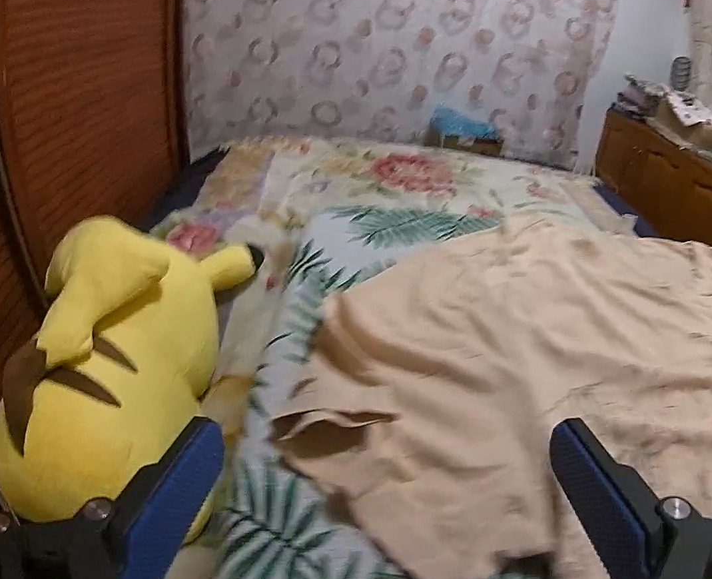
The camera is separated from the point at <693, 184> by 1.26 m.
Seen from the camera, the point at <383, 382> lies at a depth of 0.21 m.
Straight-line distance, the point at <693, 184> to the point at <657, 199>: 0.26 m.
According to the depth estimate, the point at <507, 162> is 1.42 m from the camera.
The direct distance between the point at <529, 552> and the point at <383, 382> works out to 0.11 m.
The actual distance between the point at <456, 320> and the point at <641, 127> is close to 2.10 m.
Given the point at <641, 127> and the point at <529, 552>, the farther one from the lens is the point at <641, 127>.
